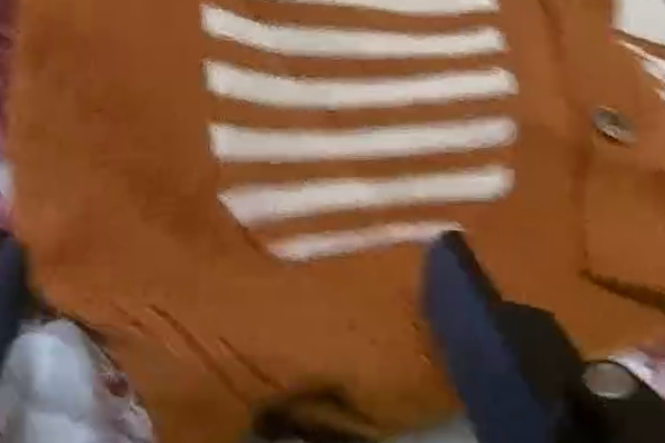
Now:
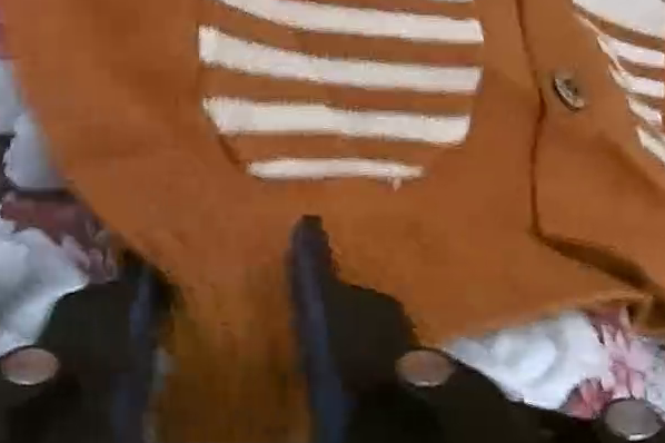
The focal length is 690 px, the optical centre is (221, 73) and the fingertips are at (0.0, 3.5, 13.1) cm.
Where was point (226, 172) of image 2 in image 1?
[251, 261]
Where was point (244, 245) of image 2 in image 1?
[275, 329]
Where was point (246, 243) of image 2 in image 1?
[277, 326]
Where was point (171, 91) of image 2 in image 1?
[190, 190]
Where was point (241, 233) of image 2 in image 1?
[271, 317]
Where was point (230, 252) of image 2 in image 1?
[262, 337]
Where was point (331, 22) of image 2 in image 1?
[353, 96]
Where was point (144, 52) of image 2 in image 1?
[160, 157]
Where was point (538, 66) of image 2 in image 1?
[580, 105]
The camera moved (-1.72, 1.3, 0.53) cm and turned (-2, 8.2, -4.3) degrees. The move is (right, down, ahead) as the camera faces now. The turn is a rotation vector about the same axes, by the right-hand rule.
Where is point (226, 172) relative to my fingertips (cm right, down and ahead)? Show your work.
Match in image 1: (251, 261)
Lens distortion: small
With the camera's turn undone = (251, 261) rotated by (2, -8.2, 4.3) degrees = (139, 234)
Disparity in x = 139 - 226 = -87 px
Pixels from centre = 139 - 221 = -82 px
Depth = (focal length * move right - pixels from centre * move ahead) / disparity = (690 * (-1.72) - (-82) * 0.53) / (-87) = (-1186.8 - (-43.46)) / (-87) = -1143.34 / (-87) = 13.1 cm
Right of the camera = (x - centre x) * depth / focal length = (226 - 221) * 13.1 / 690 = 0.1 cm
Down from the camera = (y - centre y) * depth / focal length = (172 - 73) * 13.1 / 690 = 1.9 cm
Offset = (right, down, depth) - fingertips = (0.1, 1.9, 13.1) - (0.0, 3.5, 13.1) = (0.1, -1.6, 0.0) cm
Between the fingers? maybe
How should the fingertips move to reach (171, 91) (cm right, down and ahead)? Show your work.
Match in image 1: (190, 190)
Lens distortion: small
With the camera's turn undone = (190, 190) rotated by (2, -8.2, 4.3) degrees = (82, 161)
Disparity in x = 82 - 171 = -89 px
Pixels from centre = 82 - 221 = -139 px
Depth = (focal length * move right - pixels from centre * move ahead) / disparity = (690 * (-1.72) - (-139) * 0.53) / (-89) = (-1186.8 - (-73.67)) / (-89) = -1113.13 / (-89) = 12.5 cm
Right of the camera = (x - centre x) * depth / focal length = (171 - 221) * 12.5 / 690 = -0.9 cm
Down from the camera = (y - centre y) * depth / focal length = (91 - 73) * 12.5 / 690 = 0.3 cm
Offset = (right, down, depth) - fingertips = (-0.9, 0.3, 12.5) - (0.0, 3.5, 13.1) = (-0.9, -3.2, -0.6) cm
Between the fingers? no
